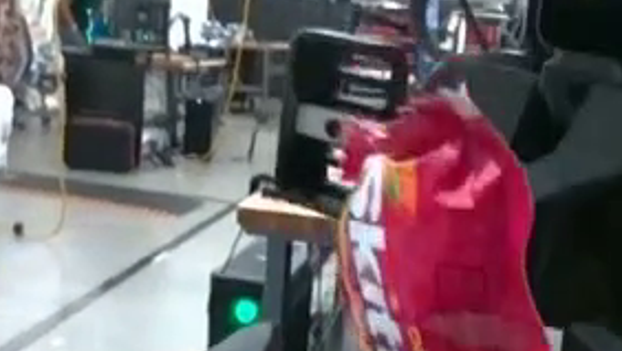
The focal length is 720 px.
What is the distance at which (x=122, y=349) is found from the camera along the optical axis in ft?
9.229

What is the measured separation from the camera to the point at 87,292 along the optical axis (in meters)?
3.358

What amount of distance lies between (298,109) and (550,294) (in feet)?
0.343

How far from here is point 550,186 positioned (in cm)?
15.0

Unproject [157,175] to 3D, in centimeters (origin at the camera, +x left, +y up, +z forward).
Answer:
(115.7, -1.1, 556.5)

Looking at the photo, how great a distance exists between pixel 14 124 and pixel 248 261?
12.720 feet

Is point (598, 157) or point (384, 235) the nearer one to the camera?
point (384, 235)

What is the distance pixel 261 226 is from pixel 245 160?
4318 mm

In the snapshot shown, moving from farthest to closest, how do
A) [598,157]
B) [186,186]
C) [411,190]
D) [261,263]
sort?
[186,186] → [261,263] → [598,157] → [411,190]

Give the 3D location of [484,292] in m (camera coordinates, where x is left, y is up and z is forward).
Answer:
(-0.022, -0.015, 0.089)

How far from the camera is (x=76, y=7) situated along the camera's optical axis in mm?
5442

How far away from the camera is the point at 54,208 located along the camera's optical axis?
4.715 metres

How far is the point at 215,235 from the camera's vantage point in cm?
441.3

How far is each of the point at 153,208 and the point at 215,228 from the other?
0.615 meters

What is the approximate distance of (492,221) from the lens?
0.287 ft

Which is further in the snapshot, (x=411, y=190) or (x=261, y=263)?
(x=261, y=263)

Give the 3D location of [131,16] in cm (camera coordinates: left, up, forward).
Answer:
(132.8, 117.2, 555.2)

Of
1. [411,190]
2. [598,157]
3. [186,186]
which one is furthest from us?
[186,186]

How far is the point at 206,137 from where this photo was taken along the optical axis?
18.930 feet

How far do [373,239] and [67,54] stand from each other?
5.553 m

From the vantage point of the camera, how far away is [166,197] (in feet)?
16.806

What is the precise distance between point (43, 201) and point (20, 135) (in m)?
0.936
